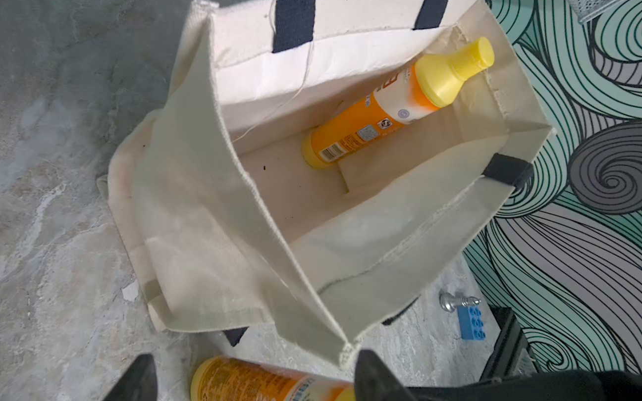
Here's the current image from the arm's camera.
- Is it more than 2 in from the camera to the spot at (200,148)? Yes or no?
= yes
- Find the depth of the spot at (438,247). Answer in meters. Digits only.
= 0.233
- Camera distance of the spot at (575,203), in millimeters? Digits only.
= 646
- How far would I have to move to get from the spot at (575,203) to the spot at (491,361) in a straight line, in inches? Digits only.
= 11.3
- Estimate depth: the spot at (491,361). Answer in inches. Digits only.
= 26.6
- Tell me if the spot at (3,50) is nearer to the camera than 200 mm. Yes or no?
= no
